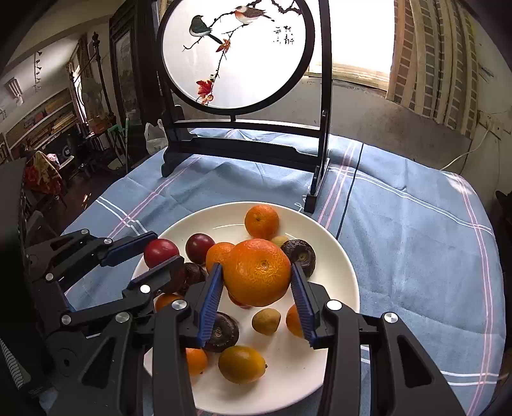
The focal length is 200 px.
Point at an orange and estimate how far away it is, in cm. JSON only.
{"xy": [256, 268], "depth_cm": 10.9}
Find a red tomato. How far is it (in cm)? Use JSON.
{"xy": [159, 250], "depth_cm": 14.8}
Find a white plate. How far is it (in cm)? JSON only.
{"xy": [294, 374], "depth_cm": 13.8}
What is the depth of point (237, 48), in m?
0.23
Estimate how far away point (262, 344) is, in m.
0.17
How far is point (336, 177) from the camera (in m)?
0.36
